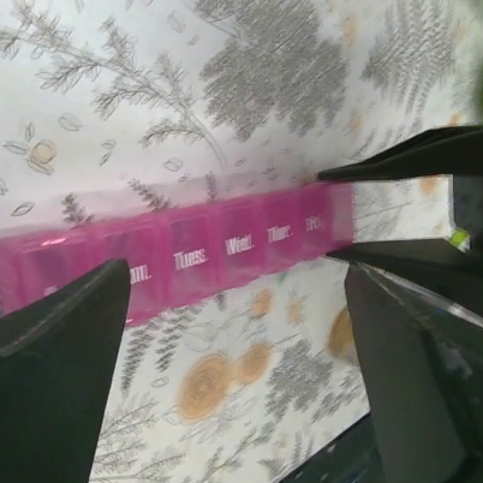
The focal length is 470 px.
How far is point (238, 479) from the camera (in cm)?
30.8
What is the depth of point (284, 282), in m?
0.294
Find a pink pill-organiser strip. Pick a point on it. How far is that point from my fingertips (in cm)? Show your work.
Where the fingertips would meet: pixel (237, 272), depth ≈ 14.9 cm
Pink pill-organiser strip: pixel (188, 254), depth ≈ 19.9 cm
Ahead = object depth − fingertip depth = 19.9 − 14.9 = 5.0 cm
Right of the fingertips ≈ -2.1 cm
Down from the fingertips ≈ -0.2 cm
Total distance = √(ahead² + right² + down²) = √(5.0² + (-2.1)² + (-0.2)²) = 5.4 cm
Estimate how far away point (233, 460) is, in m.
0.299
